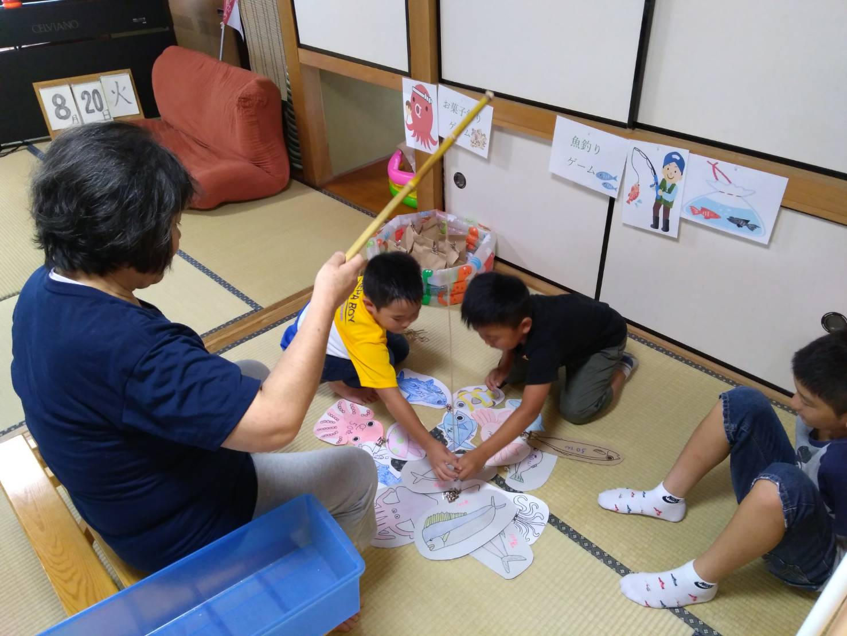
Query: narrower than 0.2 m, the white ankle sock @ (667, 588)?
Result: Yes
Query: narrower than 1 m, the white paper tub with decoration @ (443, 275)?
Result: Yes
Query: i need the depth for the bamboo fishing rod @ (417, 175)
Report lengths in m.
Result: 1.68
